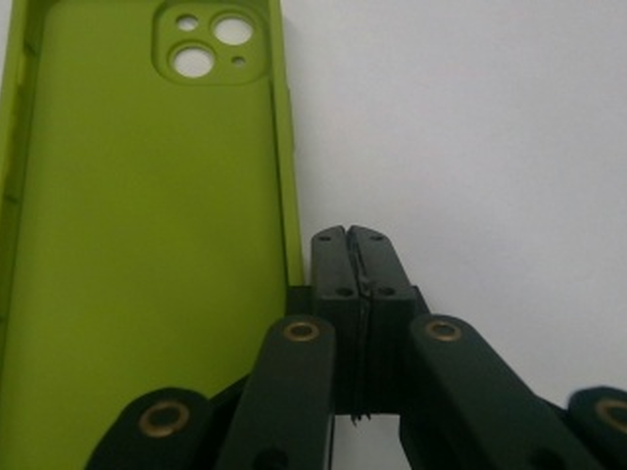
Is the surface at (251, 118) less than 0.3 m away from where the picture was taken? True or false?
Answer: true
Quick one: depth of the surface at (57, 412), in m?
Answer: I'd estimate 0.085 m.
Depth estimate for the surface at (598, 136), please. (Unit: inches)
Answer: Depth: 5.8 in.
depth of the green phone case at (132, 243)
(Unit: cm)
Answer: Estimated at 10.0 cm.
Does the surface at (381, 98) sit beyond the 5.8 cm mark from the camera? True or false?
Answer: true
